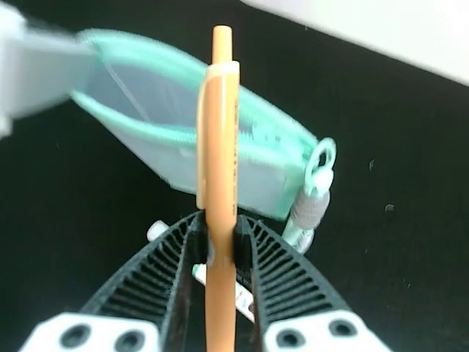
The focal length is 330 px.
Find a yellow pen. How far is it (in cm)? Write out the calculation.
Location: (218, 139)
Opposite edges: (197, 188), (236, 189)
Apparent size = sqrt((236 - 197)^2 + (189 - 188)^2) = 39 px
Actual size ≈ 1.6 cm
Distance from the camera = focal length * actual size / apparent size = 330 * 1.6 / 39 = 13.5 cm
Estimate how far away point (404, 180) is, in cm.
36.8
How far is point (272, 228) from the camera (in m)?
0.35
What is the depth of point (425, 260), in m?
0.33
